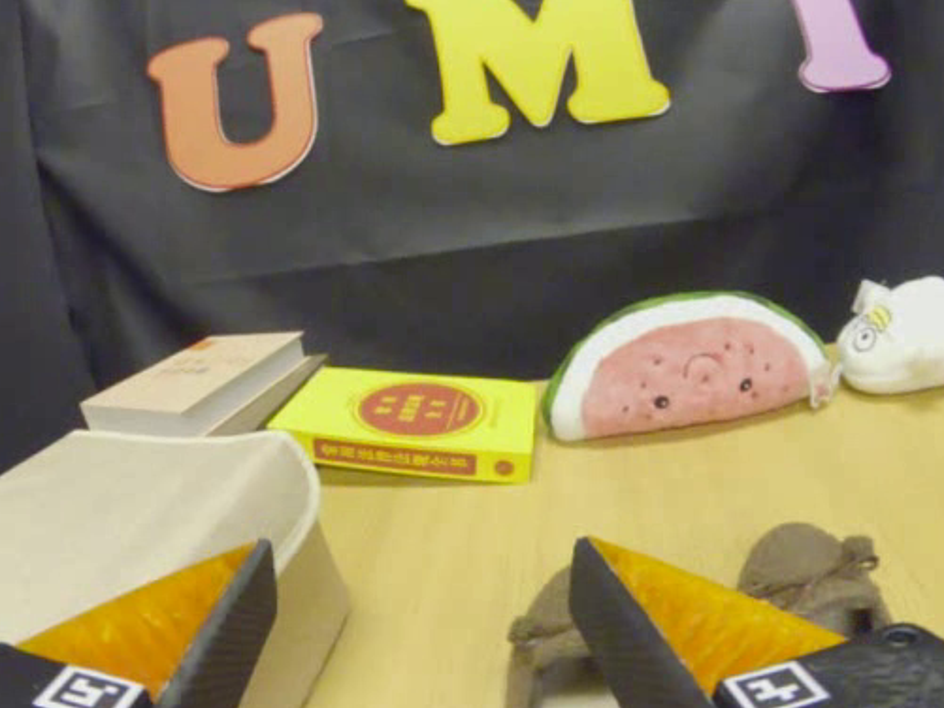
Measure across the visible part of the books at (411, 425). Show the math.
True span ≈ 25.7 cm
Edges: (274, 415), (536, 435)
Apparent span = √((536 − 274)² + (435 − 415)²) = 263 px
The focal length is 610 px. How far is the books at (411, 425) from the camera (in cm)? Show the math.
Depth = focal length × true span / apparent span = 610 × 25.7 / 263 = 59.6 cm
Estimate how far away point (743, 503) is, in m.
0.413
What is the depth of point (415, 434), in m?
0.549
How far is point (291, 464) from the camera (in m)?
0.311
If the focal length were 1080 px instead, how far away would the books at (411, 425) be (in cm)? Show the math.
Depth = focal length × true span / apparent span = 1080 × 25.7 / 263 = 105.5 cm
